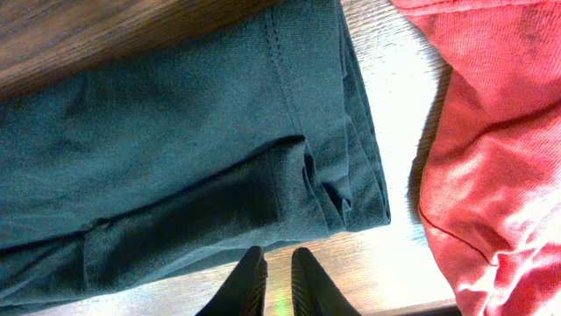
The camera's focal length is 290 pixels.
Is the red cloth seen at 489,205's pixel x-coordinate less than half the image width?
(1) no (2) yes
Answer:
1
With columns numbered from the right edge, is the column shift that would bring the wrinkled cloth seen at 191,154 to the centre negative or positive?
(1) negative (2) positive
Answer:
1
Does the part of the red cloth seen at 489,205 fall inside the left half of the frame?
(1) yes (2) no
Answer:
2
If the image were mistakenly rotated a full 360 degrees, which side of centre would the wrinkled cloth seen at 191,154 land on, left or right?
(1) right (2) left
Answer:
2
